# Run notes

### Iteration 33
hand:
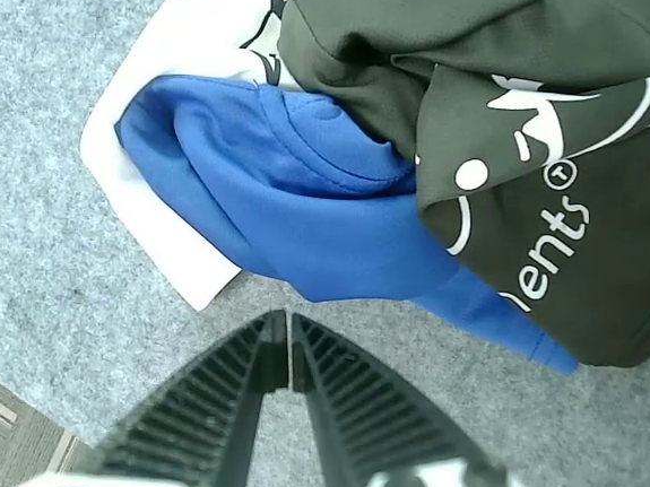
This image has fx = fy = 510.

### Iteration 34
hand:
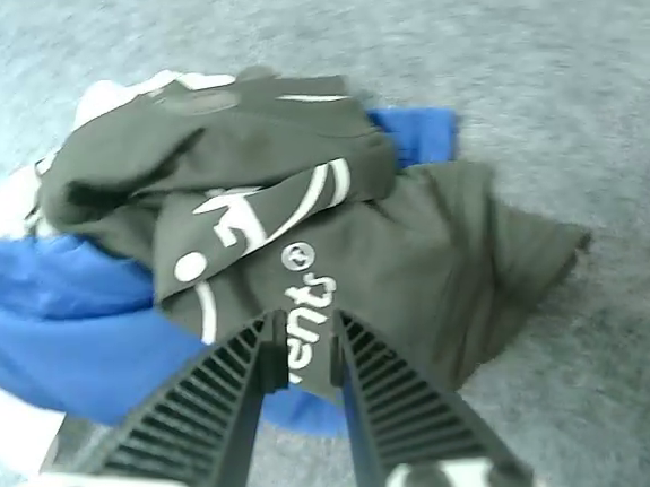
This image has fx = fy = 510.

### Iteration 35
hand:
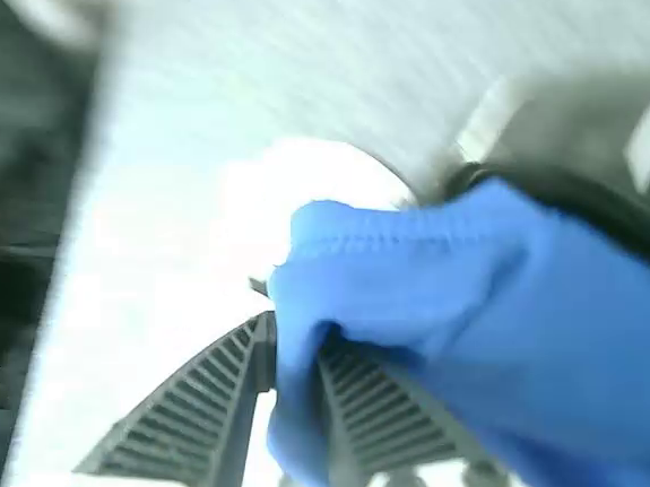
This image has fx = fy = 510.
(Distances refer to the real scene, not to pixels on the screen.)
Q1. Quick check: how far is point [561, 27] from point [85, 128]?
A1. 430 millimeters.

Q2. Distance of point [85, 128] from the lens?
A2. 507 millimeters.

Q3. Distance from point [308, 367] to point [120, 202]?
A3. 385 millimeters.

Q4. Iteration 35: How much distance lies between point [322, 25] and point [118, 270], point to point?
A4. 263 millimeters.

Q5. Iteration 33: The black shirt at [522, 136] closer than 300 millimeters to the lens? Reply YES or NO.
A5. YES.

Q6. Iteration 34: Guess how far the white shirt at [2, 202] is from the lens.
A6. 241 millimeters.

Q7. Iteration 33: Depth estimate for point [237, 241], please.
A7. 198 millimeters.

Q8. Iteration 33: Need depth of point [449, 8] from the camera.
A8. 163 millimeters.

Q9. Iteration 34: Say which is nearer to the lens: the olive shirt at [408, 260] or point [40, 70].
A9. The olive shirt at [408, 260].

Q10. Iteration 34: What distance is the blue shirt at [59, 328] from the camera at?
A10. 201 millimeters.

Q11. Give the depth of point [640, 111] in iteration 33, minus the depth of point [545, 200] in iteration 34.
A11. -97 millimeters.

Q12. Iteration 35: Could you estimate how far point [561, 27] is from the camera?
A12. 315 millimeters.

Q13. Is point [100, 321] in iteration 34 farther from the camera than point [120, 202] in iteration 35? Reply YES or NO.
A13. NO.

